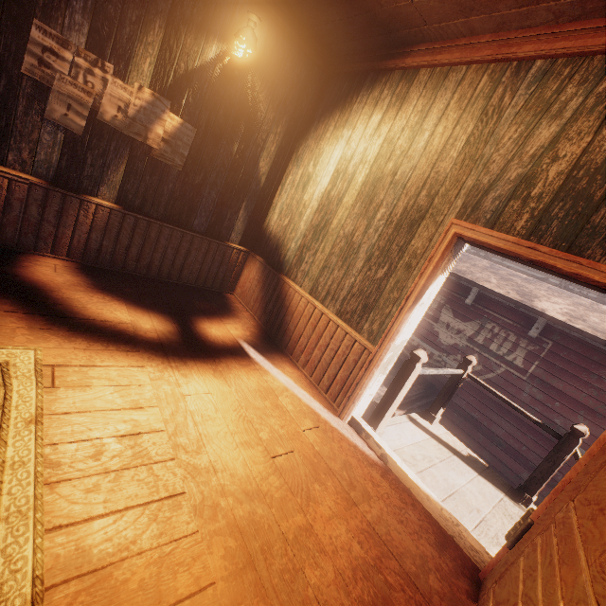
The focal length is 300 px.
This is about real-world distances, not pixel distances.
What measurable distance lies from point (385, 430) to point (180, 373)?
8.43 ft

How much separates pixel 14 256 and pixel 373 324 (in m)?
4.04

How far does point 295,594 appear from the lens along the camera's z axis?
5.26 ft

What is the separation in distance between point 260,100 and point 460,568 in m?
5.46

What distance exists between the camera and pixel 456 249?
9.45 ft

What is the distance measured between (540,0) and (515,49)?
330 millimetres

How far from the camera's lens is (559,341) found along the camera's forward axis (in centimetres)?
659

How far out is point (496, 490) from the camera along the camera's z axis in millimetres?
3672

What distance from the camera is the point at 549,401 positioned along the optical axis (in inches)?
258

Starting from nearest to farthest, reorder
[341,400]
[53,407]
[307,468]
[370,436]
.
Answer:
[53,407] → [307,468] → [370,436] → [341,400]

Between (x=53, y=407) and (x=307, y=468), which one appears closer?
(x=53, y=407)

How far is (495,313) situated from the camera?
755 cm

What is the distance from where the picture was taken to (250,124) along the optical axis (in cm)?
429

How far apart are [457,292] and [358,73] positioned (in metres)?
6.11

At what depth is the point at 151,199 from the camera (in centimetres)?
404

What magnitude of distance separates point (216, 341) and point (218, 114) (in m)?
2.98

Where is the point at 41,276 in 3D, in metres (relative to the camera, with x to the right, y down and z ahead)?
(-2.79, -0.28, 3.23)

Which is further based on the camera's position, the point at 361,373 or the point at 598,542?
the point at 361,373

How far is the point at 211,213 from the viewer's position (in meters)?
4.58

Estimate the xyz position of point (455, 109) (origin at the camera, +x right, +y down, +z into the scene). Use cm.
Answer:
(152, -192, 301)

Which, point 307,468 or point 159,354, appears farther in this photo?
point 159,354

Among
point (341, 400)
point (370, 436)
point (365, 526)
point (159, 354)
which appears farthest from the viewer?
point (341, 400)

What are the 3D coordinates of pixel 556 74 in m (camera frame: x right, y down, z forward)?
(2.04, -1.85, 2.45)
